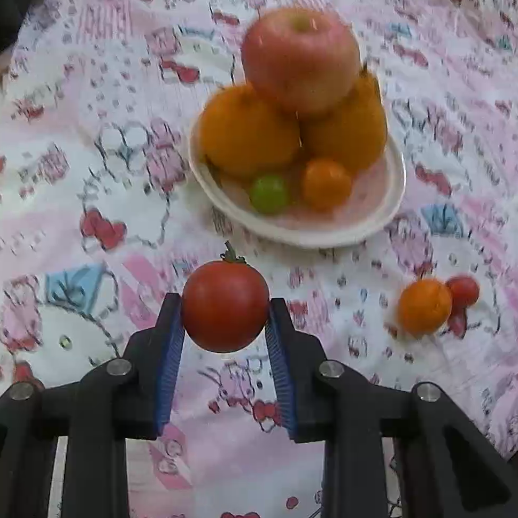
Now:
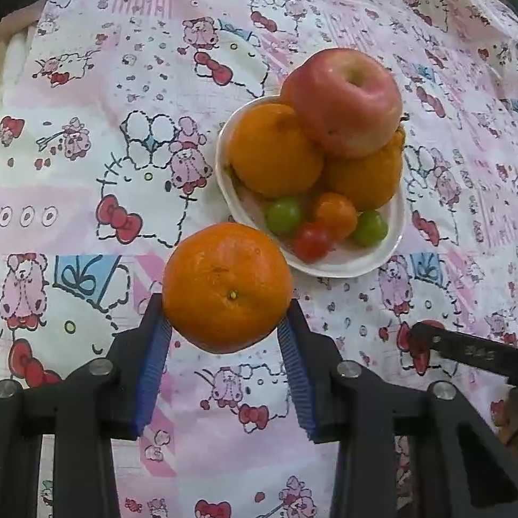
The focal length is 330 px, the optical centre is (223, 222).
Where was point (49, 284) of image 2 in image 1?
[42, 303]
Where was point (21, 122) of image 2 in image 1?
[3, 158]
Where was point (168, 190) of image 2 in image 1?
[148, 192]
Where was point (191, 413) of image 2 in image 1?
[197, 418]
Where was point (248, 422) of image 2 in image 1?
[265, 419]
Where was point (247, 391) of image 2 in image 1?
[258, 385]
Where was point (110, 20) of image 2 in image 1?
[75, 50]
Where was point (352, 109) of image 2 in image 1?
[299, 58]
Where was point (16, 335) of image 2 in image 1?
[17, 358]
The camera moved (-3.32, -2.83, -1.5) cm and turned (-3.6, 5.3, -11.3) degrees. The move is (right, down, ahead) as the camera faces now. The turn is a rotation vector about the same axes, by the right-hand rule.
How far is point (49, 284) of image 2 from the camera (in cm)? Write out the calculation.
Match in image 1: (42, 303)
Lens distortion: too large to triangulate
Depth: about 21.8 cm
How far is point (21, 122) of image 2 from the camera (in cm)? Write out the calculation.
Match in image 1: (3, 158)
Lens distortion: too large to triangulate
Depth: about 25.7 cm
